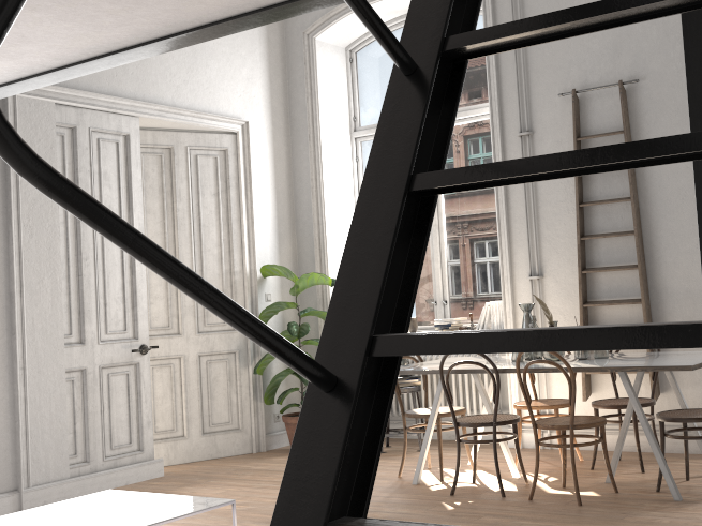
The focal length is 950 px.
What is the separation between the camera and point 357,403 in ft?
3.96

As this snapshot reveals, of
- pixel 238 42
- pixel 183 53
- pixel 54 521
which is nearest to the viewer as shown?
pixel 54 521

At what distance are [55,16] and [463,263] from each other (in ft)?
17.0

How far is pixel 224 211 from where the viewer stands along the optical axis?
842 centimetres

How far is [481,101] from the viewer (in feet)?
27.5

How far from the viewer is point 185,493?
6729 mm

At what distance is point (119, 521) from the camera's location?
4.05 m

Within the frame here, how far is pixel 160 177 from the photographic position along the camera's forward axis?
26.8 feet

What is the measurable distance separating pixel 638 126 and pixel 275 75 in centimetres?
355

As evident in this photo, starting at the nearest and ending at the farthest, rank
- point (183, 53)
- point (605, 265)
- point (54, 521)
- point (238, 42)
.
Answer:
point (54, 521), point (605, 265), point (183, 53), point (238, 42)

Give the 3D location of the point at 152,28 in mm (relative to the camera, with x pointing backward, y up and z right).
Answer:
(-4124, 1005, -846)

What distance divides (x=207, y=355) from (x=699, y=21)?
274 inches

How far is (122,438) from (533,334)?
6667 mm

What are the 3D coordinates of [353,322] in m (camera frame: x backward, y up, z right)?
(-1.22, -0.08, 0.00)

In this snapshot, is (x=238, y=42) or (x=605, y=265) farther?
(x=238, y=42)

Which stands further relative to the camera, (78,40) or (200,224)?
(200,224)

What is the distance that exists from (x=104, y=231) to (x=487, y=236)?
7.57 meters

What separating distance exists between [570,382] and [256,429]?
12.2 feet

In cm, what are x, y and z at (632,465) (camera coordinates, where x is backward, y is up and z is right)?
(-648, -140, 195)

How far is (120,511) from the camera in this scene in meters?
4.25

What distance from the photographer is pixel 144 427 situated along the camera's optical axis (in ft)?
24.5

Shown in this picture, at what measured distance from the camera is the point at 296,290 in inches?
331

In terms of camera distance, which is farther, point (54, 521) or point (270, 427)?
point (270, 427)
